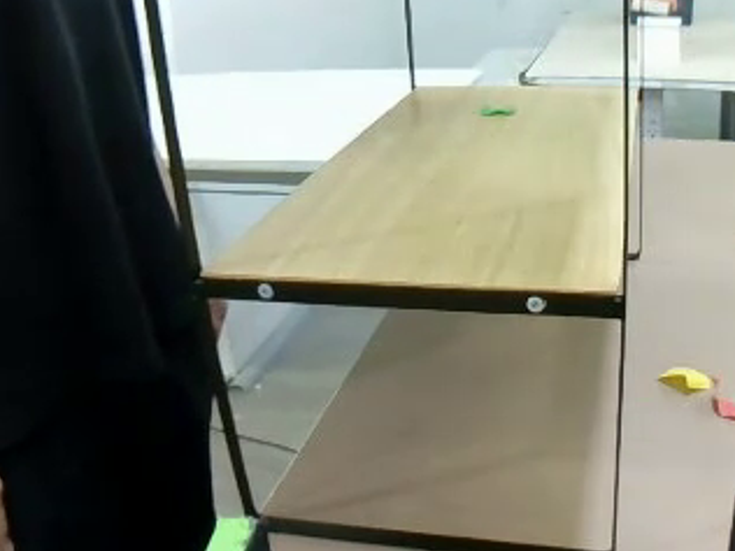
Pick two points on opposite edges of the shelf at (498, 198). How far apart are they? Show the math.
Actual size ≈ 19.2 cm
Edges: (293, 189), (625, 204)
Apparent size = √((625 − 293)² + (204 − 189)²) = 332 px
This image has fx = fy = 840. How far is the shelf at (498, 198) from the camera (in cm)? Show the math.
Depth = focal length × actual size / apparent size = 840 × 19.2 / 332 = 48.6 cm
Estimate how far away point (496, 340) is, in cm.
64.4
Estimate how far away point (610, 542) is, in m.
0.423
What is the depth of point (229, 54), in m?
2.196
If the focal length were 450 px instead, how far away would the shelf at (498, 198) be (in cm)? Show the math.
Depth = focal length × actual size / apparent size = 450 × 19.2 / 332 = 26.0 cm
